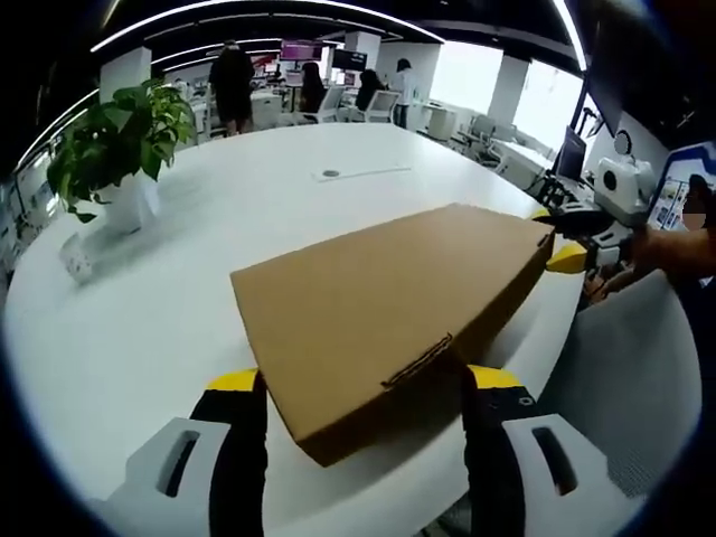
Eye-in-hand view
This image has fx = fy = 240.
Looking at this photo, what's the depth of the shoe box at pixel (x=386, y=313)? Answer: I'd say 12.2 centimeters.
Give me the range from the camera to the spot at (x=351, y=267). Answer: It's about 16.3 centimeters away.
Estimate the camera's range to the spot at (x=514, y=92). Answer: 309.3 centimeters from the camera.
How far is the spot at (x=205, y=398) from me, looking through this camera? Answer: The camera is 7.2 centimeters from the spot at (x=205, y=398).
What's the z-distance of the spot at (x=495, y=219) from the camera? Answer: About 21.6 centimeters.
